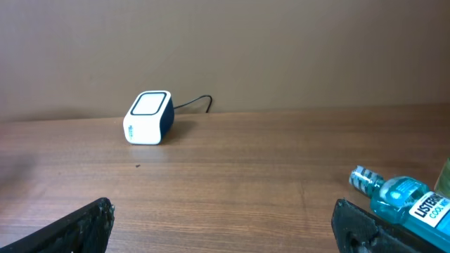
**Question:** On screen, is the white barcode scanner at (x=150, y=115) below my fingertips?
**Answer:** No.

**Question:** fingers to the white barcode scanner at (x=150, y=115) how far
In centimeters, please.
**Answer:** 43.6 cm, roughly.

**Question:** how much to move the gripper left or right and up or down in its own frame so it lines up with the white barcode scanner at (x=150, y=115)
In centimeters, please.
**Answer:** It's 16.0 cm left and 11.5 cm down.

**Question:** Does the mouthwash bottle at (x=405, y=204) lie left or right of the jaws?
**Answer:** I'd say right.

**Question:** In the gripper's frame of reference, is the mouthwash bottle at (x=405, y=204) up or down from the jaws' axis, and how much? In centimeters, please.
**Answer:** The gripper should go 11.7 cm down.

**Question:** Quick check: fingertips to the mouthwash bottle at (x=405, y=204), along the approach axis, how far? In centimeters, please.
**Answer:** The mouthwash bottle at (x=405, y=204): 12.7 cm.

